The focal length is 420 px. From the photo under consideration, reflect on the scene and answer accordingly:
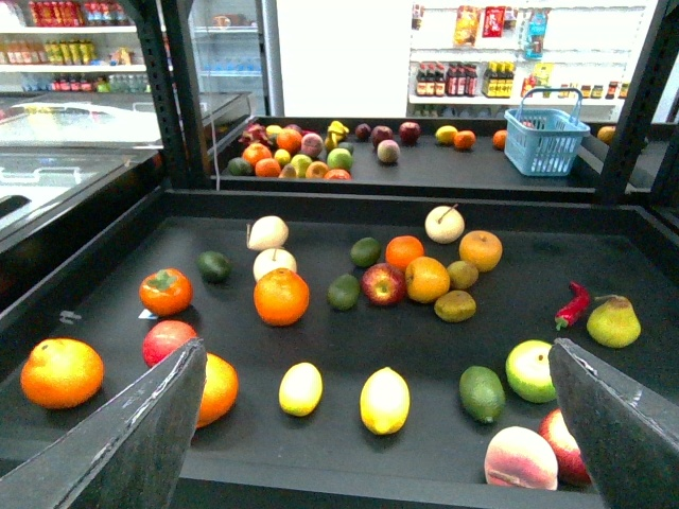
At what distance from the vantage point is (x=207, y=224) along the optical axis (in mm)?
1076

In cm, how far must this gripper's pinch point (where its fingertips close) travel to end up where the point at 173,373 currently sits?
4.4

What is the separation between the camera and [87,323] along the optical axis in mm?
741

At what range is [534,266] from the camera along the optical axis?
893 mm

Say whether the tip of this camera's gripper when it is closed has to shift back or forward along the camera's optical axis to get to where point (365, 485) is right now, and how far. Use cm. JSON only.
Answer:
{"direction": "forward", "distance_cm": 33.5}

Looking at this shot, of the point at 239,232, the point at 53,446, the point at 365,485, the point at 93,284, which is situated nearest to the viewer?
the point at 53,446

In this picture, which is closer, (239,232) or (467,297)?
(467,297)

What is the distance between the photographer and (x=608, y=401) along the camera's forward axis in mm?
81

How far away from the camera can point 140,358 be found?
66.7cm

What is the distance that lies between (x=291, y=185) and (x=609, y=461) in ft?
3.670

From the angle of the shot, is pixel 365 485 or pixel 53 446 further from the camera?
pixel 365 485

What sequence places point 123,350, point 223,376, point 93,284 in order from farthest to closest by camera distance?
point 93,284 > point 123,350 > point 223,376

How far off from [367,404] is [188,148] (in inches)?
32.30

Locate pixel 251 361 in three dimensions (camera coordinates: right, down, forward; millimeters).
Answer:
(-138, 160, 666)

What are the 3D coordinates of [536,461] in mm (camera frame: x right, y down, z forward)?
(211, 217, 449)

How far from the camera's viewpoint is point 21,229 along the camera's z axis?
0.746 meters

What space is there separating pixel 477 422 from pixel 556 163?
1126mm

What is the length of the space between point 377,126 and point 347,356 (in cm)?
126.2

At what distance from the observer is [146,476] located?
2.97 inches

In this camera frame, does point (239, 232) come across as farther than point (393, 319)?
Yes

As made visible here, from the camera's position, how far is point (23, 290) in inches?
28.70

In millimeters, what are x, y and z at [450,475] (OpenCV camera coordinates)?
(132, 259, 502)

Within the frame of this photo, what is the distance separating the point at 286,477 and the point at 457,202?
78.0 cm

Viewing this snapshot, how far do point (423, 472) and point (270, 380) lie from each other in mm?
253

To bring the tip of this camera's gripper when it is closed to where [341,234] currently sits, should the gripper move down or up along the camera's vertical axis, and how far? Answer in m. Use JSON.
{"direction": "up", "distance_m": 0.083}

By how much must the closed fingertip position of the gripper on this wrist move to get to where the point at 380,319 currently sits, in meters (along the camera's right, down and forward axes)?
(0.064, 0.084, 0.649)

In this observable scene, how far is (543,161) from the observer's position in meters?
1.395
